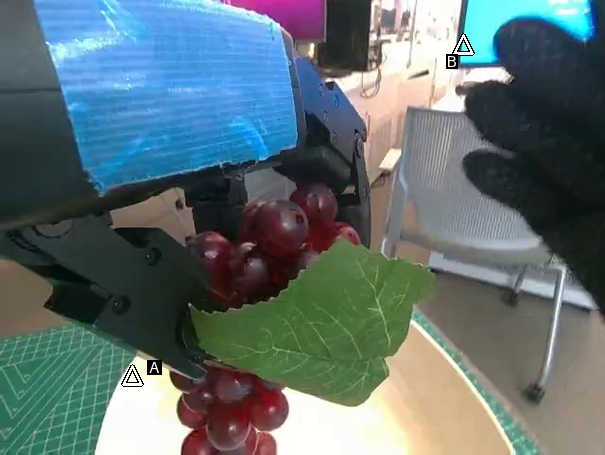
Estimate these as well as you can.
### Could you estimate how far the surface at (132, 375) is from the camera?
roughly 0.243 meters

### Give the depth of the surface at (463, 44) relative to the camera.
roughly 1.120 meters

